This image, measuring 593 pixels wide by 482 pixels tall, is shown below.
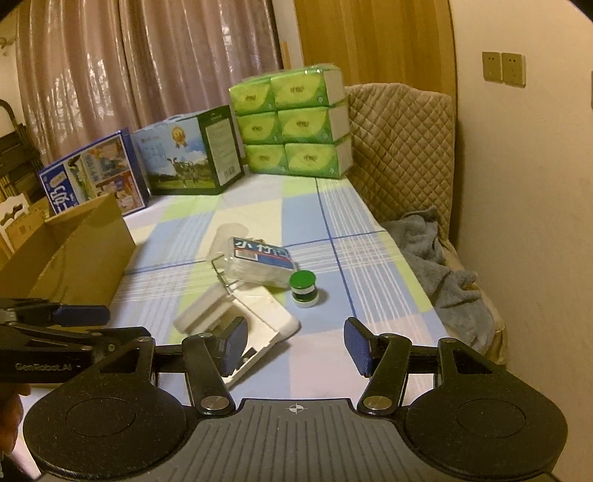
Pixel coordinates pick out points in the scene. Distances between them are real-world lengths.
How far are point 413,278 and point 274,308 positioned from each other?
0.177 m

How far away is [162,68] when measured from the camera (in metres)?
1.179

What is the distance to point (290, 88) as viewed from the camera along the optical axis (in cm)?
51.5

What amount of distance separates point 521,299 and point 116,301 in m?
0.966

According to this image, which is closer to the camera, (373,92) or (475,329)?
(475,329)

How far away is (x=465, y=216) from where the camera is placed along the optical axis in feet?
2.775

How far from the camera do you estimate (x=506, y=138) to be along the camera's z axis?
0.542 metres

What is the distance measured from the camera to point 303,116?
1.786ft

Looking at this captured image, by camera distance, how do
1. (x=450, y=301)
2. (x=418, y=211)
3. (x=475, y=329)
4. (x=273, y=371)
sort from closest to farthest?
(x=273, y=371) < (x=475, y=329) < (x=450, y=301) < (x=418, y=211)

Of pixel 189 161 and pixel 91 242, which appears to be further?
pixel 189 161

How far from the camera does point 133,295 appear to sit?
1.267ft

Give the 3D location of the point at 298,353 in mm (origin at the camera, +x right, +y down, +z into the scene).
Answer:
(4, 99, 272)

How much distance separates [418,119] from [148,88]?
4.667 feet

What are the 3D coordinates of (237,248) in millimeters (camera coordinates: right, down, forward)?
(-69, -9, 333)

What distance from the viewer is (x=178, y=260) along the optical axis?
44.8 centimetres

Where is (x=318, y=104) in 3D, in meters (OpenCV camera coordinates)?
(0.049, -0.312, 0.510)

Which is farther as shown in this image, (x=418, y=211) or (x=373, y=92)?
(x=418, y=211)

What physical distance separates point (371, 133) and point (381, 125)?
0.040m

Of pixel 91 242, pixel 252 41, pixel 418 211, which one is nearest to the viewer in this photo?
pixel 91 242

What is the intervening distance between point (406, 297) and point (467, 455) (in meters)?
0.289

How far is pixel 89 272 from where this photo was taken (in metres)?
0.333

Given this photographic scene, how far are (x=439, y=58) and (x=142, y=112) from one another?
1.482 meters

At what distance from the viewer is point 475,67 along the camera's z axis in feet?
1.809
